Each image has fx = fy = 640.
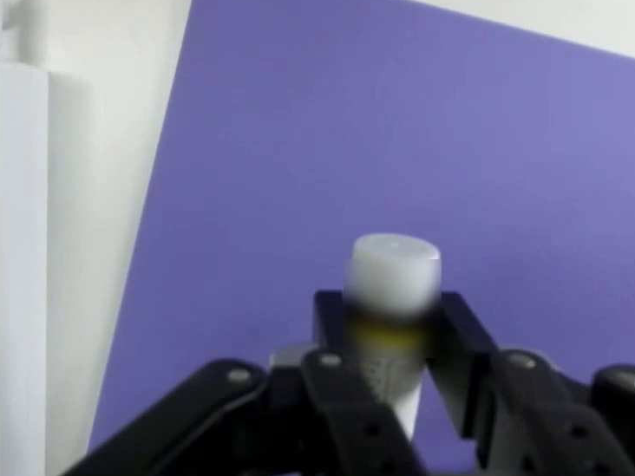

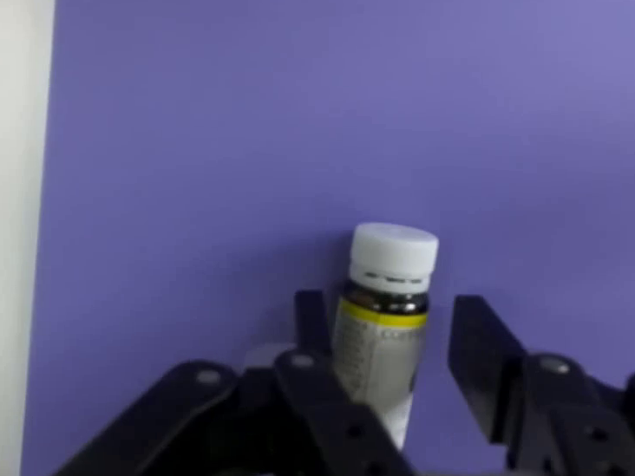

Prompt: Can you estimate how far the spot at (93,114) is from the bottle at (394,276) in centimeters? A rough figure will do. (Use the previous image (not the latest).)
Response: 17 centimetres

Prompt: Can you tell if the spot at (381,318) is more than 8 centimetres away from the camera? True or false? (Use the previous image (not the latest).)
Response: True

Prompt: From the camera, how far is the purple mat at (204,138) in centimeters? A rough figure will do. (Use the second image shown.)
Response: 18 centimetres

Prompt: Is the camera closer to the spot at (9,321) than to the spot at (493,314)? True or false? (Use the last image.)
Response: False

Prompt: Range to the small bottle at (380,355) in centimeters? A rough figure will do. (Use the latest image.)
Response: 16 centimetres

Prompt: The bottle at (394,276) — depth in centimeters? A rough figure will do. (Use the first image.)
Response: 16 centimetres

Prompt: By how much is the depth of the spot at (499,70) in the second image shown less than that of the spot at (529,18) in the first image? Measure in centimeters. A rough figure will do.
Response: 8 centimetres

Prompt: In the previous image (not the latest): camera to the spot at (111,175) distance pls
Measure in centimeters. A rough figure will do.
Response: 27 centimetres

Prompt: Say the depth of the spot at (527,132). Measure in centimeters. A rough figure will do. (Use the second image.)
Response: 17 centimetres

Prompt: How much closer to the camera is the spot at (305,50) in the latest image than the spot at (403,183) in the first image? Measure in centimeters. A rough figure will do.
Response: 9 centimetres

